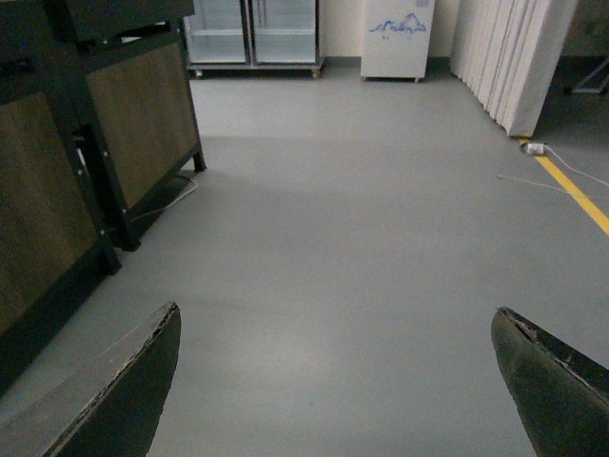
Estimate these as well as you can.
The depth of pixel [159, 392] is 9 centimetres.
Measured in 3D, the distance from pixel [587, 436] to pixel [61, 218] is 109 centimetres.
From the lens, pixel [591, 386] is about 7 centimetres away.
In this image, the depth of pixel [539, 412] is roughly 8 centimetres.
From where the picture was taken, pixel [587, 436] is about 7 centimetres away.
